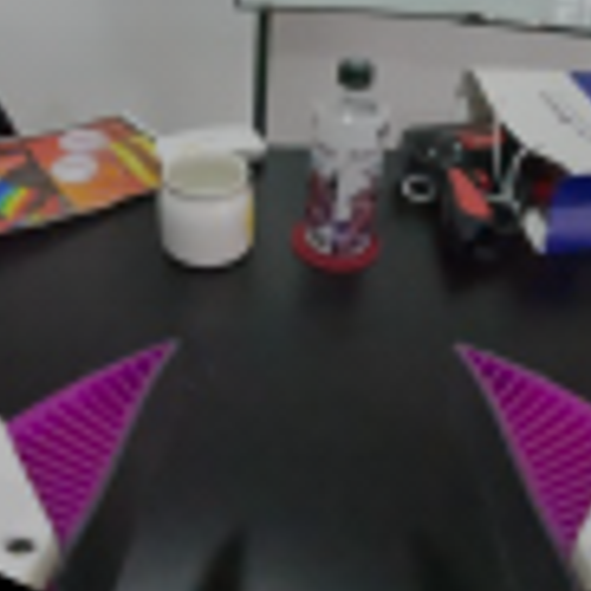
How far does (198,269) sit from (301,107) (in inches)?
39.37

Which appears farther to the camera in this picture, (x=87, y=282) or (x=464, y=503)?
(x=87, y=282)

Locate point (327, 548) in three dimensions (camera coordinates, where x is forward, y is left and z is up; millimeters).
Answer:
(345, -19, -169)

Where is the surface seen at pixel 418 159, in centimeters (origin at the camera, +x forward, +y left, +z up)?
(63.5, -14.4, 15.5)

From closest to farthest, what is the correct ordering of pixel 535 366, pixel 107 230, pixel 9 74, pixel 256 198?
pixel 535 366
pixel 107 230
pixel 256 198
pixel 9 74

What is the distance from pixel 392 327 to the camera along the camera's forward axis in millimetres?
496

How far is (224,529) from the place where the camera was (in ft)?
1.151

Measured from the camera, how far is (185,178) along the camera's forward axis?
528 mm

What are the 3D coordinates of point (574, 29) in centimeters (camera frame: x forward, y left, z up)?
(89.1, -53.3, 47.4)

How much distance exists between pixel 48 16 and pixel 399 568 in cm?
142.5

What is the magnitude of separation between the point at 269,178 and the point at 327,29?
811 mm

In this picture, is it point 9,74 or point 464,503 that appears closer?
point 464,503

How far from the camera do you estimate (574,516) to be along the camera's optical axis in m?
0.088

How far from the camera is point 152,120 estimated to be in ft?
4.738

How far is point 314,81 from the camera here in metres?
1.374

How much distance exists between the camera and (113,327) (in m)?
0.472

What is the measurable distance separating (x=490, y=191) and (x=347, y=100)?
26.5 cm

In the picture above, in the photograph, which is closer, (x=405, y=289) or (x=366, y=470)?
(x=366, y=470)

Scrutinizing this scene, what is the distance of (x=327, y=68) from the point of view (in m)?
1.351

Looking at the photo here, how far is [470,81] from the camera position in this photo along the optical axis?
2.417 ft

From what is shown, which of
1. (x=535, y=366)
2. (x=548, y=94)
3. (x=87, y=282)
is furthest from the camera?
(x=548, y=94)

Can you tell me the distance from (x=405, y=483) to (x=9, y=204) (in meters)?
0.491

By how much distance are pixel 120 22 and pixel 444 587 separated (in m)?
1.378
